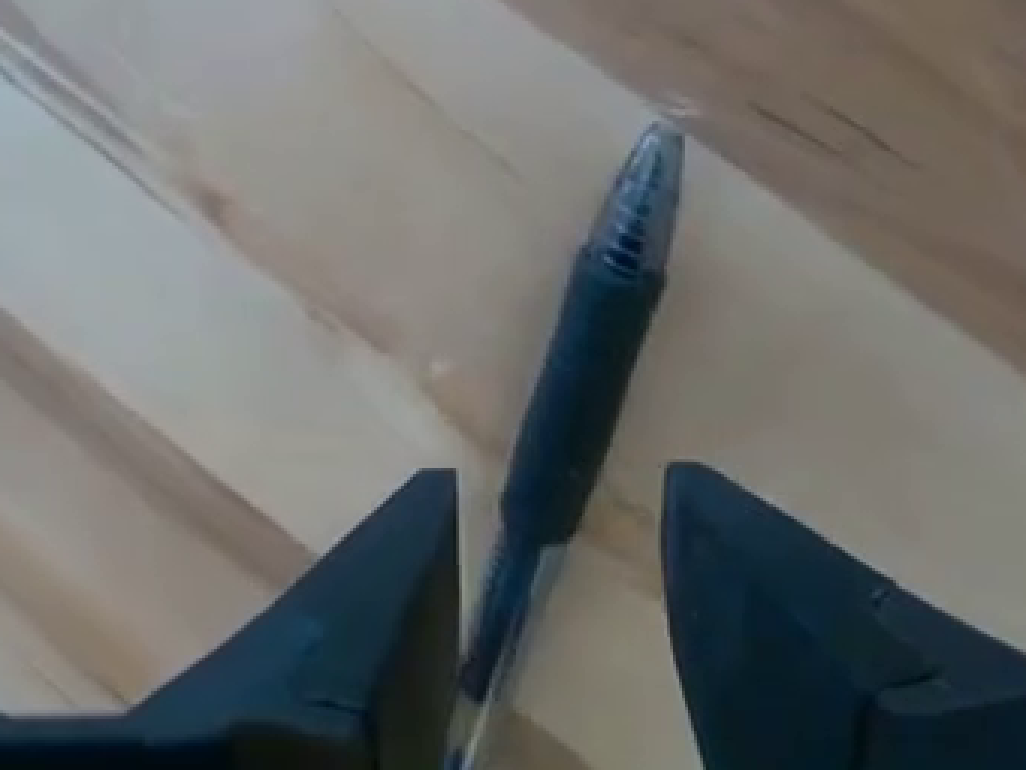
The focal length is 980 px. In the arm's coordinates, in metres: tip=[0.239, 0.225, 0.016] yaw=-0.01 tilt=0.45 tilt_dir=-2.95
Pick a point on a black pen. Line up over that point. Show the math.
Black pen: at (571, 409)
Where the gripper would land: (608, 436)
Error right in the image ≈ -0.005 m
Error up in the image ≈ 0.004 m
Image right, in the arm's axes = (cos(yaw), sin(yaw)) = (cos(-0.01), sin(-0.01)) = (1.000, -0.010)
Image up, in the arm's axes = (-sin(yaw), cos(yaw)) = (0.010, 1.000)
Move = error right · image right + error up · image up = -0.005 · (1.000, -0.010) + 0.004 · (0.010, 1.000) = (-0.005, 0.004) m
Goal = tip + move = (0.239, 0.225) + (-0.005, 0.004) = (0.234, 0.229) m
Distance to move = √((-0.005)² + 0.004²) = 0.006 m
Lined up before moving (within 0.02 m)? 0.006 < 0.02, so yes
